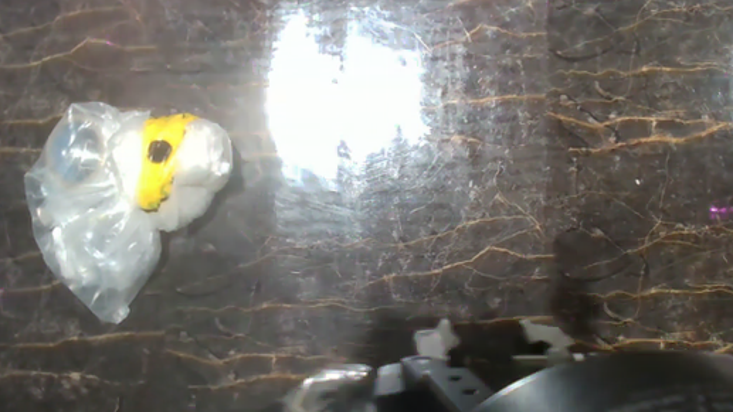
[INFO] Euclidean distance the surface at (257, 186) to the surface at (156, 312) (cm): 11
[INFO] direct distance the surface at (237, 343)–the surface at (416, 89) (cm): 20
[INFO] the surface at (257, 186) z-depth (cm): 42
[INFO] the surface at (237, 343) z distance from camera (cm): 42
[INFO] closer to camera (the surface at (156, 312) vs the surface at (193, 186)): surface at (193, 186)
